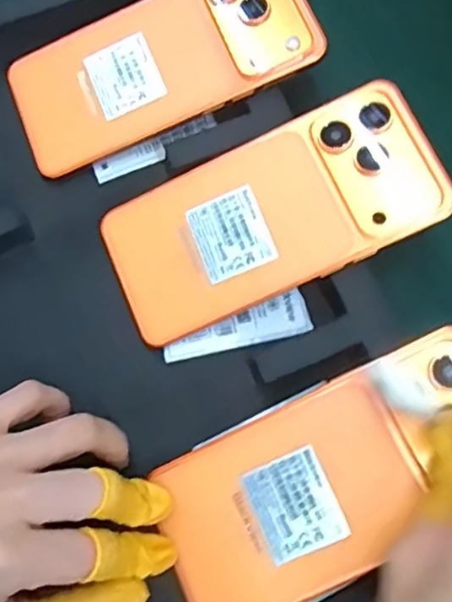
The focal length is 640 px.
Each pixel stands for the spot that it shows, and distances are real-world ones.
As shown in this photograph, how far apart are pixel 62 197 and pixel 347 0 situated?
238 millimetres

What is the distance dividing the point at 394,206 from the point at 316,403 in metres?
0.098

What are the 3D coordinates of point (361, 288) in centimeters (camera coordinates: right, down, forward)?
(6.7, -0.7, 31.8)

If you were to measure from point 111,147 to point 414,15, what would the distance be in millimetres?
237

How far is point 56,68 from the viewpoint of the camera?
33.8 cm

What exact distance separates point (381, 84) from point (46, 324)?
205 mm

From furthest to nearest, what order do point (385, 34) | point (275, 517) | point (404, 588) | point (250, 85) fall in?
point (385, 34) → point (250, 85) → point (275, 517) → point (404, 588)

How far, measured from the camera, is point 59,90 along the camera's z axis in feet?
1.097

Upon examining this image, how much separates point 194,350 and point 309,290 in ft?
0.222

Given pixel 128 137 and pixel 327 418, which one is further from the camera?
pixel 128 137

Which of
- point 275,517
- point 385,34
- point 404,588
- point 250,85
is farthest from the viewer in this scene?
point 385,34

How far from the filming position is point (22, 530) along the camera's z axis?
24.6cm

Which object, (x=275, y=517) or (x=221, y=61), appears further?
(x=221, y=61)

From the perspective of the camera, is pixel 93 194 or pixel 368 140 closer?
pixel 368 140

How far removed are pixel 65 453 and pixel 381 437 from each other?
5.36 inches

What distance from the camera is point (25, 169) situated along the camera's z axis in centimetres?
33.5

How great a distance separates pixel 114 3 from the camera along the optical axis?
0.340 metres

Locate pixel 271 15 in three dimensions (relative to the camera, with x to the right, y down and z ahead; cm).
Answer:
(2.4, -15.0, 32.2)

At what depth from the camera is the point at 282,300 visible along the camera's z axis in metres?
0.330

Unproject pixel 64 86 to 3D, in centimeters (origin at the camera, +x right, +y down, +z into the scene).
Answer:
(-8.8, -11.7, 33.5)

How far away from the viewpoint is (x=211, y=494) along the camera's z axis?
0.296 metres

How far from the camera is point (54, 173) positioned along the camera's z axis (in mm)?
333

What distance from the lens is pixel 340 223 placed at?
0.302 metres
